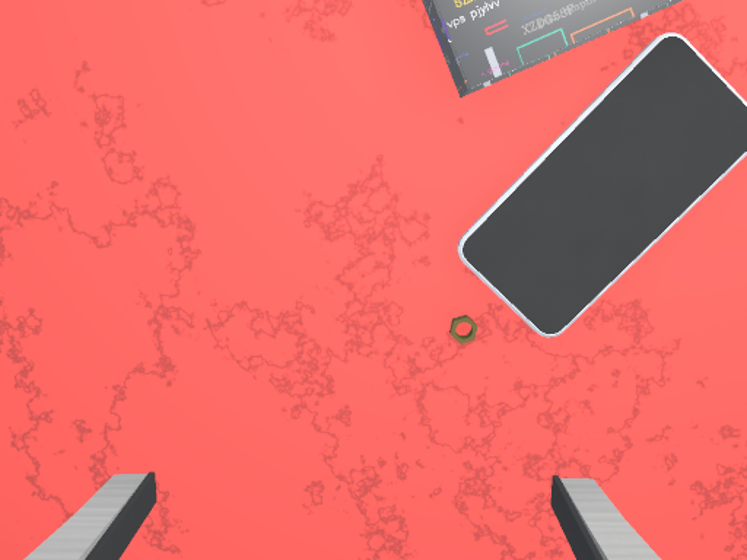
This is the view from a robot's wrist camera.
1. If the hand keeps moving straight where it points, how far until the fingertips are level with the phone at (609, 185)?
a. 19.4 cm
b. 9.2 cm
a
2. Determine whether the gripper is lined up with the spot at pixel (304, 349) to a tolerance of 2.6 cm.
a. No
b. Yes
a
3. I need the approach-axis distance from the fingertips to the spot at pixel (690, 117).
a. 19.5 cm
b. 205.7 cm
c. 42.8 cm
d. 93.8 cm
a
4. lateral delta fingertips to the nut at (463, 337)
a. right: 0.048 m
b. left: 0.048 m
a
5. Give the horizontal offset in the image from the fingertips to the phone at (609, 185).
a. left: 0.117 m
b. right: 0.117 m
b
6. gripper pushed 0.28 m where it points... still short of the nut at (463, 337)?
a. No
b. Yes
a
